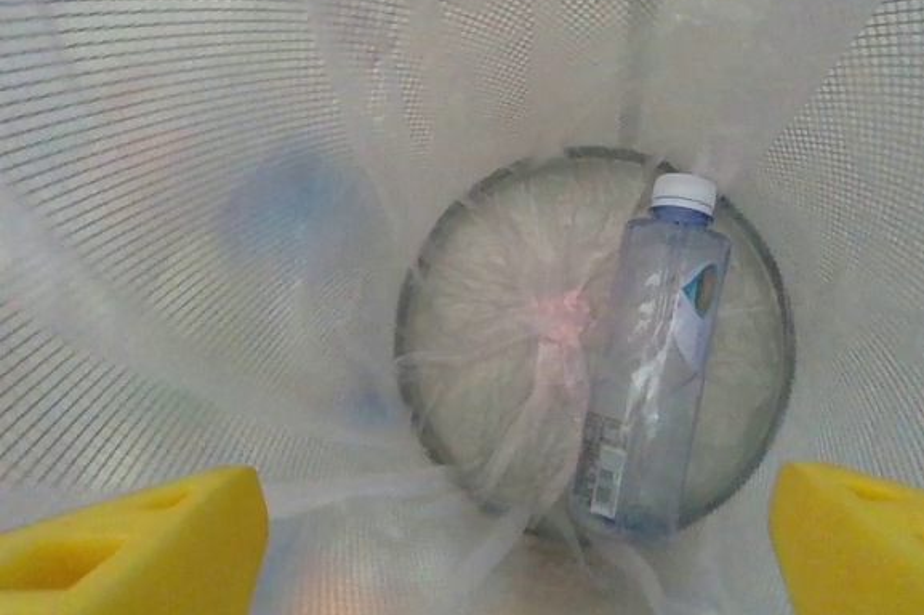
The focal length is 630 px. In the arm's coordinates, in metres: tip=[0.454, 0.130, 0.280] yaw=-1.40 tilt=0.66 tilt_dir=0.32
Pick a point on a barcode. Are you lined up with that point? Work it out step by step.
Barcode: at (610, 457)
Spot straight below the gripper: (570, 414)
Error right in the picture ≈ 0.019 m
Error up in the picture ≈ -0.018 m
Picture right, in the arm's axes = (cos(yaw), sin(yaw)) = (cos(-1.40), sin(-1.40)) = (0.170, -0.985)
Picture up, in the arm's axes = (-sin(yaw), cos(yaw)) = (0.985, 0.170)
Move = error right * picture right + error up * picture up = 0.019 * (0.170, -0.985) + (-0.018) * (0.985, 0.170) = (-0.014, -0.022) m
New position = tip + move = (0.454, 0.130) + (-0.014, -0.022) = (0.440, 0.108) m
Distance to move = sqrt((-0.014)^2 + (-0.022)^2) = 0.026 m
Lined up (within 0.02 m)? 0.026 >= 0.02, so no
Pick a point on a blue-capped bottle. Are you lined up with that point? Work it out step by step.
Blue-capped bottle: at (649, 373)
Spot straight below the gripper: (570, 414)
Error right in the picture ≈ 0.039 m
Error up in the picture ≈ 0.021 m
Picture right, in the arm's axes = (cos(yaw), sin(yaw)) = (cos(-1.40), sin(-1.40)) = (0.170, -0.985)
Picture up, in the arm's axes = (-sin(yaw), cos(yaw)) = (0.985, 0.170)
Move = error right * picture right + error up * picture up = 0.039 * (0.170, -0.985) + 0.021 * (0.985, 0.170) = (0.027, -0.035) m
New position = tip + move = (0.454, 0.130) + (0.027, -0.035) = (0.481, 0.095) m
Distance to move = sqrt(0.027^2 + (-0.035)^2) = 0.044 m
Lined up (within 0.02 m)? 0.044 >= 0.02, so no
